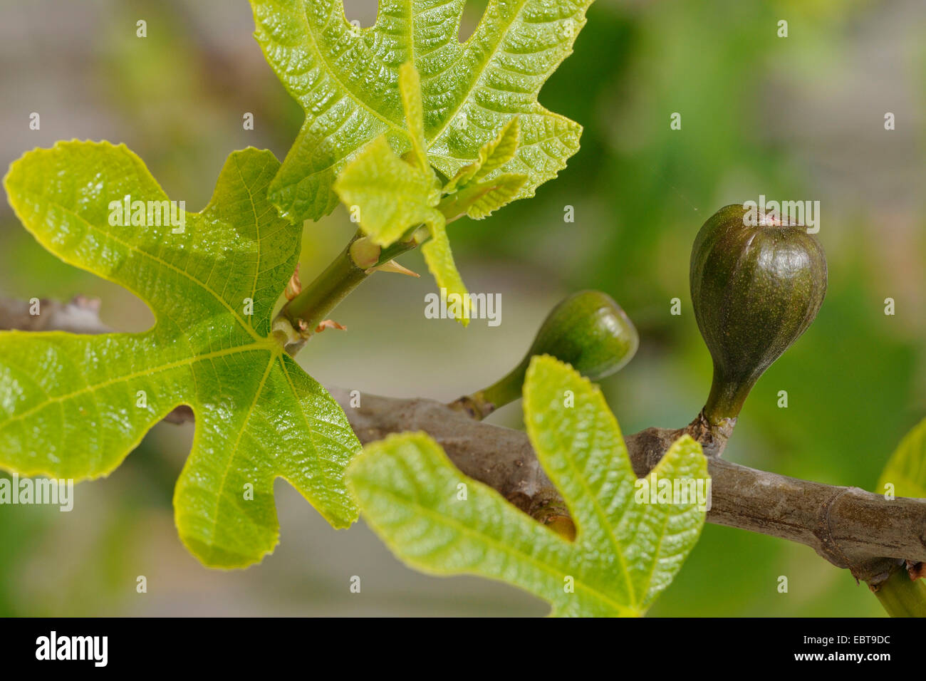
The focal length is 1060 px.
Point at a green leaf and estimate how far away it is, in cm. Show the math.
Pixel: (514, 539)
Edges: (350, 486), (703, 523)
Apparent span = sqrt((703 - 350)^2 + (523 - 486)^2) = 355 px
Actual span: about 5.1 cm
Depth = focal length * actual span / apparent span = 1060 * 5.1 / 355 = 15.2 cm
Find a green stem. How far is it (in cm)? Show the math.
Pixel: (349, 278)
Edges: (273, 333), (490, 187)
Apparent span = sqrt((490 - 273)^2 + (333 - 187)^2) = 262 px
Actual span: about 4.6 cm
Depth = focal length * actual span / apparent span = 1060 * 4.6 / 262 = 18.6 cm
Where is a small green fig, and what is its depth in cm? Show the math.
Pixel: (752, 298)
Edges: (728, 419), (767, 218)
Apparent span = sqrt((767 - 728)^2 + (419 - 218)^2) = 205 px
Actual span: about 3.8 cm
Depth = focal length * actual span / apparent span = 1060 * 3.8 / 205 = 19.6 cm
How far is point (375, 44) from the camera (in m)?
0.18
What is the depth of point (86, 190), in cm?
16.5
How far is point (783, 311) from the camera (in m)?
0.19
